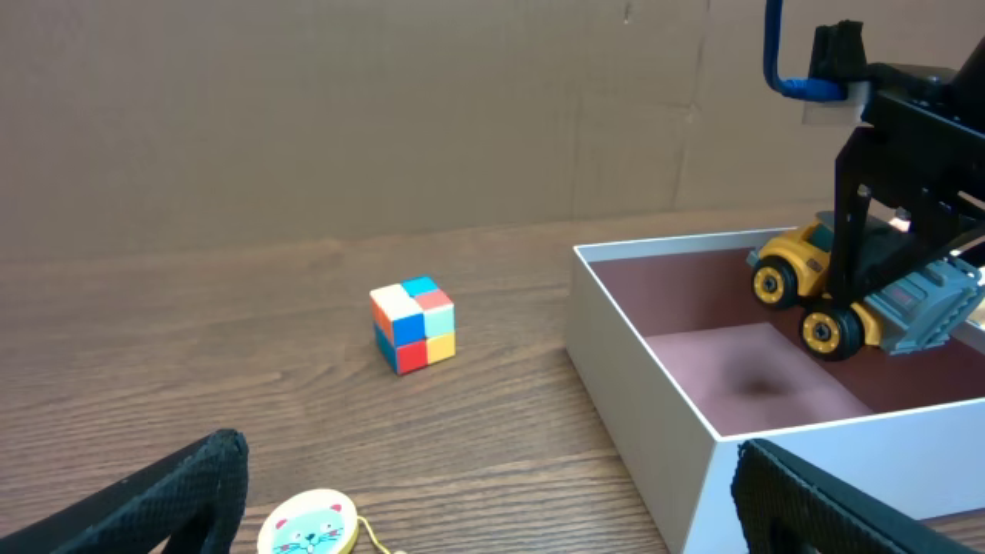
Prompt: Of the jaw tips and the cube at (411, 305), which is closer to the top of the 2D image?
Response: the cube at (411, 305)

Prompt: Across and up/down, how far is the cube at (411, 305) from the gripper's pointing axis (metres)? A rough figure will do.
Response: 0.06 m left / 0.11 m down

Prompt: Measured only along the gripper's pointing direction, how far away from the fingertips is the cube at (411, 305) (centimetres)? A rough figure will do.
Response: approx. 25 cm

